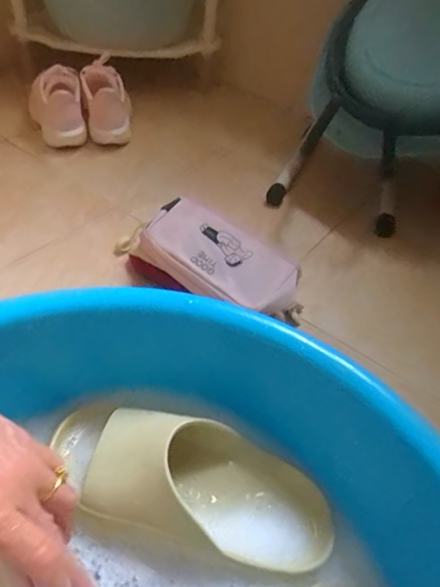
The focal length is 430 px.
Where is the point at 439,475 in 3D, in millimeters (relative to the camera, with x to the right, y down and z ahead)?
(145, 120, 286)

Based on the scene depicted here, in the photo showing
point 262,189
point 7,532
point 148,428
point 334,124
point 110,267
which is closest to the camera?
point 7,532

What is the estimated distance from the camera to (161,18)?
951mm

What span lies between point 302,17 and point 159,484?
87.1cm

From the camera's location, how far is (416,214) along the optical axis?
3.287ft

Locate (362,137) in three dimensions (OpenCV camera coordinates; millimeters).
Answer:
(239, -262, 726)

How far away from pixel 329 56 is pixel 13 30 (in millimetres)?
676

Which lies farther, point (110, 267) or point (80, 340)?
point (110, 267)

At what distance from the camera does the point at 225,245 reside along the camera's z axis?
0.575 m

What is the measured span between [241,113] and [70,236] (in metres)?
0.596

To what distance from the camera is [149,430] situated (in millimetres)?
340

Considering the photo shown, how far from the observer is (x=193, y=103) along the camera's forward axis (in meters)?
1.139

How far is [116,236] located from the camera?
2.145ft

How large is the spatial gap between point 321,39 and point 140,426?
2.371 feet

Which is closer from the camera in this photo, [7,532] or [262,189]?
[7,532]

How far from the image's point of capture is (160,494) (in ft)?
1.006

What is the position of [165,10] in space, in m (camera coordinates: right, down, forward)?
(-0.120, -0.617, 0.945)

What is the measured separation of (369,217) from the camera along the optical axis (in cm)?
84.8

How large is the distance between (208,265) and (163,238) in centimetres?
7.9

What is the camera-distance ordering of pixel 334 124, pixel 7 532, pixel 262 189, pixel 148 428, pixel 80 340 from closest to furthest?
pixel 7 532 → pixel 148 428 → pixel 80 340 → pixel 334 124 → pixel 262 189

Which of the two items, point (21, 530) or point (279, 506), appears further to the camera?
point (279, 506)

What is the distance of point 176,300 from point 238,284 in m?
0.197

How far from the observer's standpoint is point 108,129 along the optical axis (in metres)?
0.833
